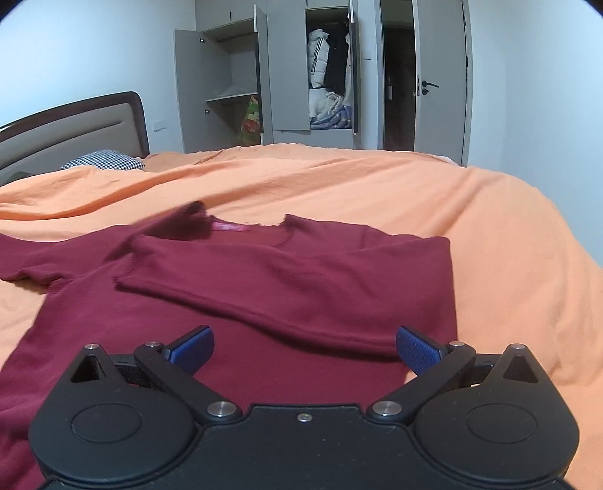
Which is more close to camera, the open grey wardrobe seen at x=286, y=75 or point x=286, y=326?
Point x=286, y=326.
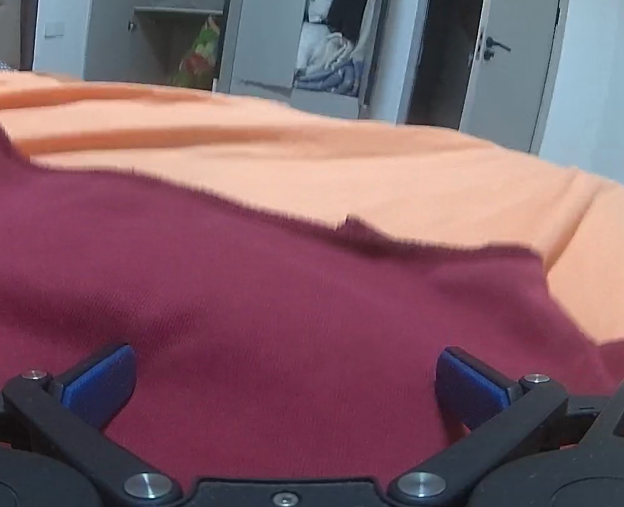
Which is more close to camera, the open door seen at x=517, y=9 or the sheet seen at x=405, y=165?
The sheet.
